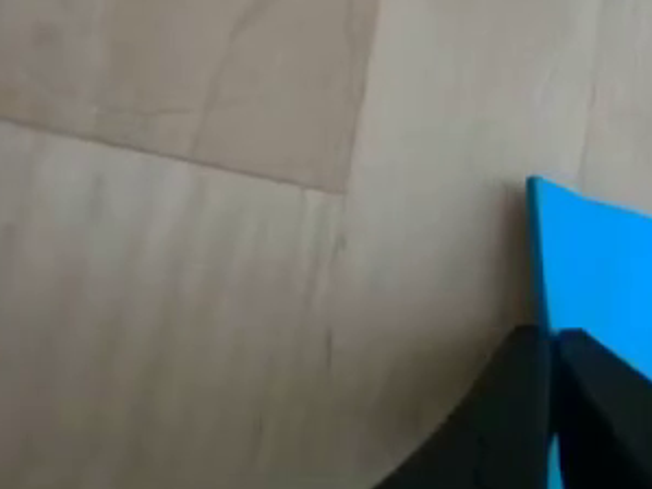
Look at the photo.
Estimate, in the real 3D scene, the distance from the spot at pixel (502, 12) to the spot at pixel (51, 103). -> approx. 6.6 centimeters
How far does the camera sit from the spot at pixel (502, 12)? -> approx. 10.7 centimeters
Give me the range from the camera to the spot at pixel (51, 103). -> approx. 7.9 centimeters
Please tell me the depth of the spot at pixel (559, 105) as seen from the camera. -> approx. 11.4 centimeters
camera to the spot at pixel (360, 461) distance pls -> approx. 10.0 centimeters
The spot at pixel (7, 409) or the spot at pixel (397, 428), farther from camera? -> the spot at pixel (397, 428)
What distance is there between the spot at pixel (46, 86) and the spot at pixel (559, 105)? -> approx. 7.7 centimeters
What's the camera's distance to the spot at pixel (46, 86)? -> approx. 7.8 centimeters
